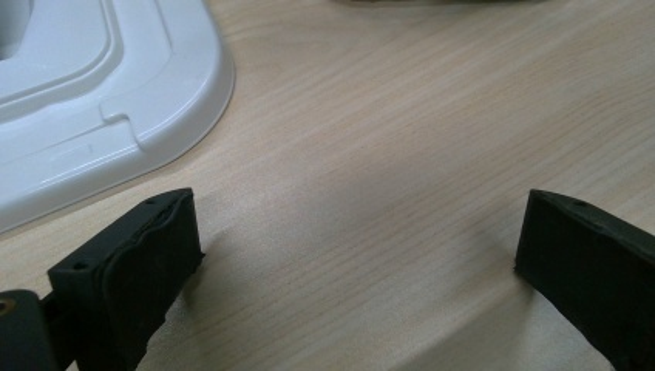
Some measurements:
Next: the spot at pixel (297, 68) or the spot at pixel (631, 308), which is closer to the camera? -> spot at pixel (631, 308)
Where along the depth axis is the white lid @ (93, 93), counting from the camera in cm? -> 11.7
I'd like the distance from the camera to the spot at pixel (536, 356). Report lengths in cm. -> 8.8
